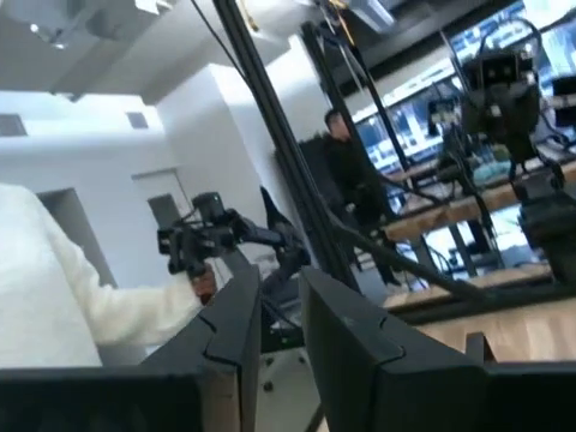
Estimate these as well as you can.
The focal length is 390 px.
Operator: Point (521,287) and point (118,119): which one is nearer to the camera?
Robot: point (521,287)
Operator: Any idea how far point (42,114) is from point (219,216) in m?
Robot: 4.0
Operator: Who's farther from the camera here, point (213,90) or point (48,169)?
Robot: point (213,90)
